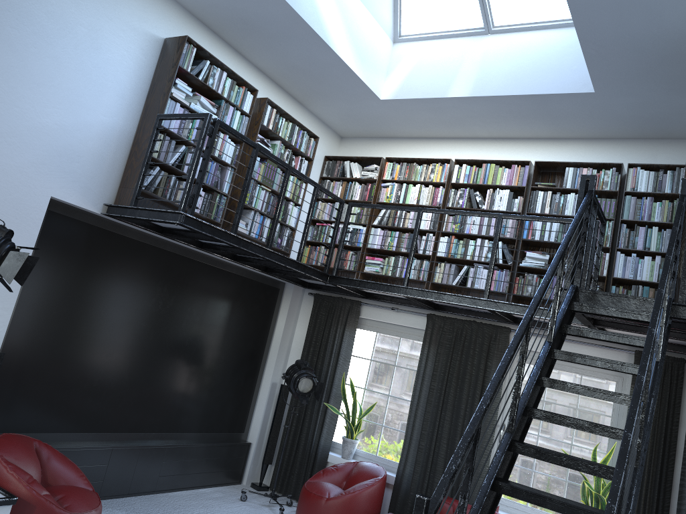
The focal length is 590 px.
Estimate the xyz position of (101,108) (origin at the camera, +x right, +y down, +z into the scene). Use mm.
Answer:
(-2013, -1038, 4947)

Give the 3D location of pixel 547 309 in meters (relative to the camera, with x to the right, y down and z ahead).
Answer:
(1.78, 0.66, 5.15)

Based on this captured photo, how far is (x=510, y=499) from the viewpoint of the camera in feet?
19.3

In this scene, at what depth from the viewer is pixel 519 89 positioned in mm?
5766

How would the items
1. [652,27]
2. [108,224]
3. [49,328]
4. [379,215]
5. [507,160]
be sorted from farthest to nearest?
[379,215] > [507,160] > [108,224] > [49,328] > [652,27]

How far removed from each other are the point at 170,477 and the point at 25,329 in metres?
2.31

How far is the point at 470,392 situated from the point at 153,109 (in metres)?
4.16

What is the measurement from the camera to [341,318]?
7.16 m

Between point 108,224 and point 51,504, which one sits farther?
point 108,224

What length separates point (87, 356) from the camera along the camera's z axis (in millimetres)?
5181

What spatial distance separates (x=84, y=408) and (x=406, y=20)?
5029 millimetres

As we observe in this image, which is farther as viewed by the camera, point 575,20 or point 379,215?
point 379,215

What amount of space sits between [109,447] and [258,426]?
2107 millimetres

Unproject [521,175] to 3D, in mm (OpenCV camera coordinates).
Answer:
(1906, -615, 6339)

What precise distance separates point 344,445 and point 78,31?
4.94m

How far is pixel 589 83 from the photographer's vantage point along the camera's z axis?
5.43 meters

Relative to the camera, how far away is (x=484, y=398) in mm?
2570

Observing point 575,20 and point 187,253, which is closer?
point 575,20

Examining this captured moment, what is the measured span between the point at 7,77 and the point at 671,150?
5928mm

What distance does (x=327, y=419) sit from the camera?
269 inches

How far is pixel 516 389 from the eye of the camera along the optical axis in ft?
9.77

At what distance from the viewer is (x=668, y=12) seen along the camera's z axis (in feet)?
13.5

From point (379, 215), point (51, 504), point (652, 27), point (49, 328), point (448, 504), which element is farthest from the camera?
point (379, 215)
